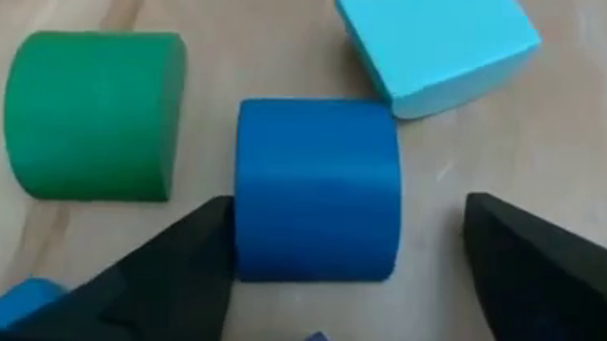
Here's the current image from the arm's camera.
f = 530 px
distance from camera to pixel (38,25)?
(A) 0.205 m (B) 0.338 m (C) 0.124 m (D) 0.075 m
Answer: C
Can you measure pixel (122,20) to the blue round-topped block located at (318,187)?
(A) 0.320 m (B) 0.069 m (C) 0.149 m (D) 0.688 m
Answer: B
If you measured straight from the light-blue cube located at (438,28) to the green round-topped block located at (91,135) with a ruler, what would you get?
(A) 0.031 m (B) 0.073 m (C) 0.048 m (D) 0.112 m
Answer: B
Estimate the distance between the camera and the blue round-topped block located at (318,187).
(A) 0.093 m (B) 0.193 m
Answer: A
Does pixel (109,242) fall at a range of less than 0.067 m from the camera?
(A) Yes (B) No
Answer: B
What's the z-distance of the light-blue cube located at (438,28) from the camera?
(A) 0.470 m (B) 0.108 m (C) 0.226 m
Answer: B
What's the straight distance from pixel (471,220) over to pixel (139,25)?
(A) 0.145 m (B) 0.053 m (C) 0.088 m
Answer: C
